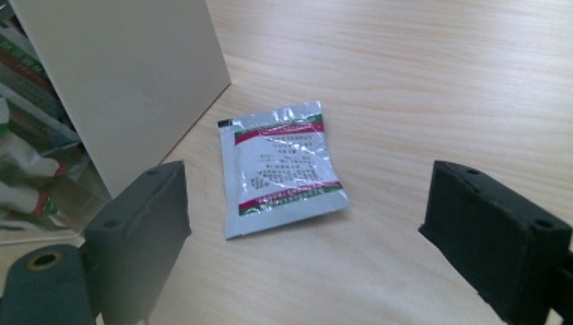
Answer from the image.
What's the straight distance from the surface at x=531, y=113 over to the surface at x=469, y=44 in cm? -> 7.4 centimetres.
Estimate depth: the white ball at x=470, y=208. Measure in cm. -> I can't spot any white ball.
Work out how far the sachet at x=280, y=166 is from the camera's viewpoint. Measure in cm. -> 19.5 centimetres.
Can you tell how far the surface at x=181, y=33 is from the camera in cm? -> 19.6 centimetres.
